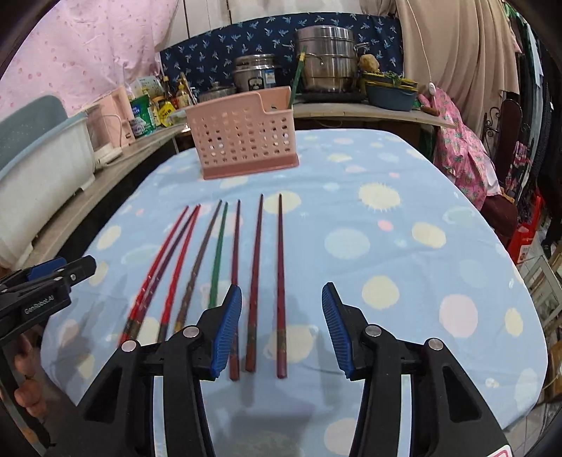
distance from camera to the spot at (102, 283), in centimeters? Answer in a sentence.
The z-distance from the camera to the spot at (102, 283) is 22.5 cm.

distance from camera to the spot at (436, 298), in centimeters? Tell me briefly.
The depth of the spot at (436, 298) is 16.0 cm.

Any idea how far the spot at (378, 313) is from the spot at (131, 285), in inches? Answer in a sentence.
In the real scene, the spot at (378, 313) and the spot at (131, 285) are separated by 10.8 in, point to point.

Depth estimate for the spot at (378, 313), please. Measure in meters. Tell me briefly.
The spot at (378, 313) is at a depth of 0.165 m.

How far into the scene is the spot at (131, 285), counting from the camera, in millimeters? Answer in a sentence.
The distance from the camera to the spot at (131, 285) is 219 mm.

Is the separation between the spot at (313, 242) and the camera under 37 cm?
yep

